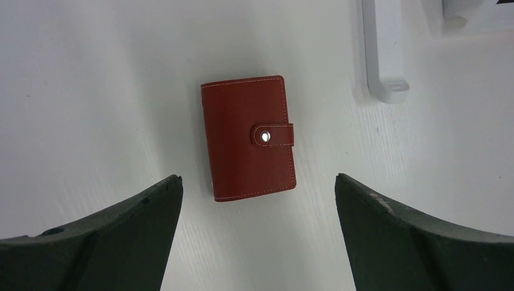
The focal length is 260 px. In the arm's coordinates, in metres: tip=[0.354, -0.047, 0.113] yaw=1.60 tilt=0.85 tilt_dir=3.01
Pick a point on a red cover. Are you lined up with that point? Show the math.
Red cover: pixel (245, 105)
Spot straight below the gripper: (241, 162)
Offset right in the image ≈ 0.003 m
Offset up in the image ≈ 0.049 m
Image right, in the arm's axes = (cos(yaw), sin(yaw)) = (cos(1.60), sin(1.60)) = (-0.029, 1.000)
Image up, in the arm's axes = (-sin(yaw), cos(yaw)) = (-1.000, -0.029)
Move = offset right × image right + offset up × image up = 0.003 × (-0.029, 1.000) + 0.049 × (-1.000, -0.029) = (-0.049, 0.002) m
Goal = tip + move = (0.354, -0.047) + (-0.049, 0.002) = (0.305, -0.045) m
Length of the move = √((-0.049)² + 0.002²) = 0.049 m
Lined up (within 0.02 m)? 0.049 ≥ 0.02, so no
